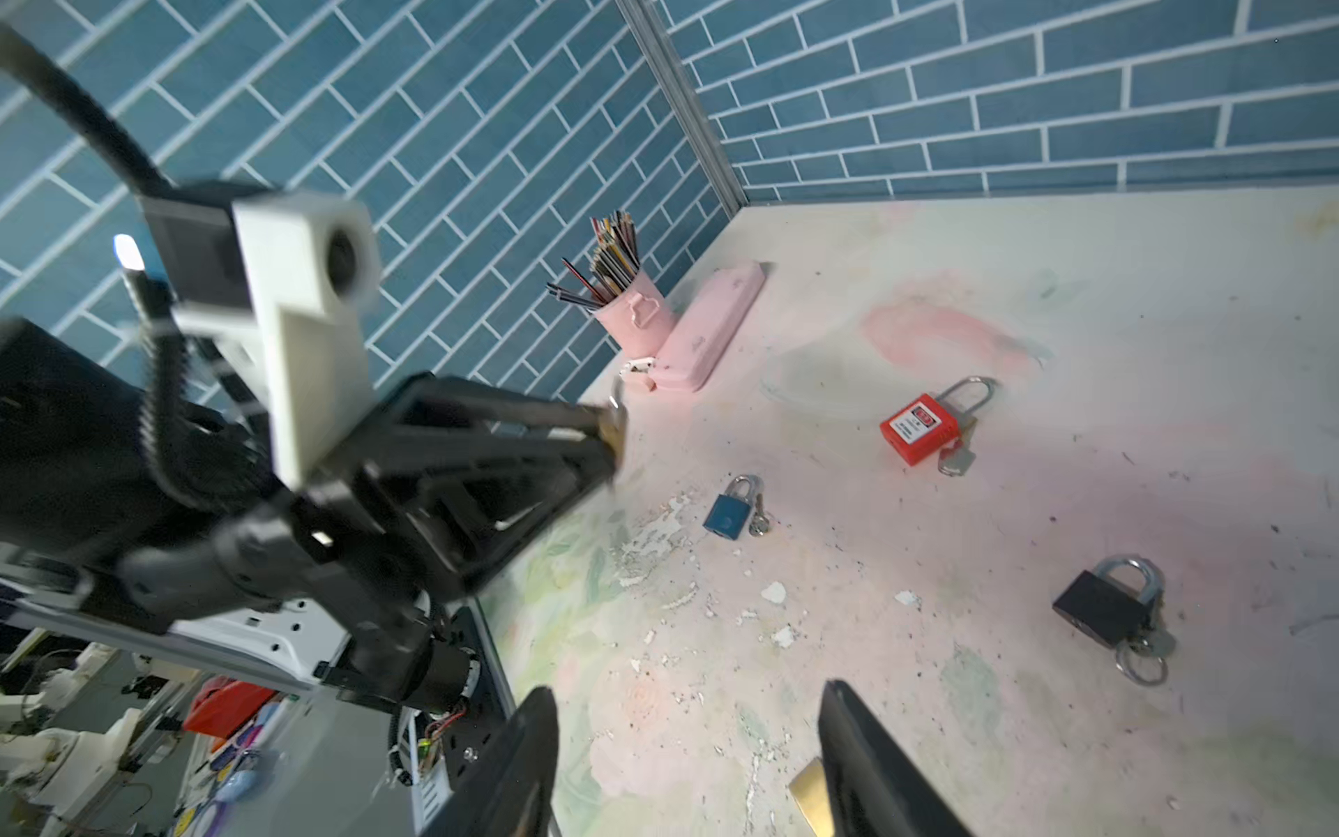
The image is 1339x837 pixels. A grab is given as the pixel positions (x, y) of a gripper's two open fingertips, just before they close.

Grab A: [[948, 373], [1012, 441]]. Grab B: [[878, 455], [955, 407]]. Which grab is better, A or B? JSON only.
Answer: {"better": "B", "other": "misses"}

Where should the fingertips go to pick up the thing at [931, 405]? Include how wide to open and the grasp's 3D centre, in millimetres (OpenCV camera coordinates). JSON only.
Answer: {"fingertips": [[885, 460], [957, 409]], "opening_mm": 68, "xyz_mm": [200, -2, 395]}

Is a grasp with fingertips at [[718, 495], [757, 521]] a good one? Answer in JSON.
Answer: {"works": true}

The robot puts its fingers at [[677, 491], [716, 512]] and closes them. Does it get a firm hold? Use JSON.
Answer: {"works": false, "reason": "finger_hits_object"}

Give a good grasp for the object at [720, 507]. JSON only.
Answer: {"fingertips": [[712, 543], [759, 474]]}

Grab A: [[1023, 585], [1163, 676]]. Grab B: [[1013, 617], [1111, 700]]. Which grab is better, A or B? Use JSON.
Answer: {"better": "A", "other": "misses"}

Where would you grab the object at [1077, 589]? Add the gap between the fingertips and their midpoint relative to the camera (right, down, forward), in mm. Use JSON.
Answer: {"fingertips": [[1061, 568], [1170, 640]], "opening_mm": 56, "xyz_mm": [249, 88, 273]}

